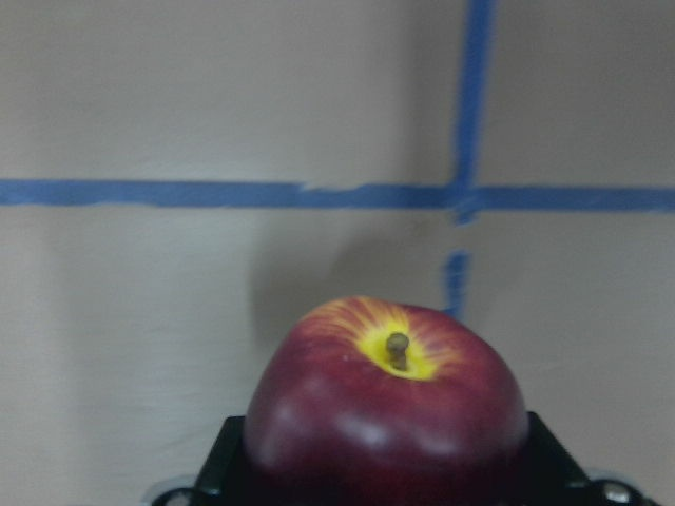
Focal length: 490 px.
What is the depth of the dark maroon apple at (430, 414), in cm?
13.9
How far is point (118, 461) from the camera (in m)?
0.216
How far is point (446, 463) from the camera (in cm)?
12.6
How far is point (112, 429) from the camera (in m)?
0.212
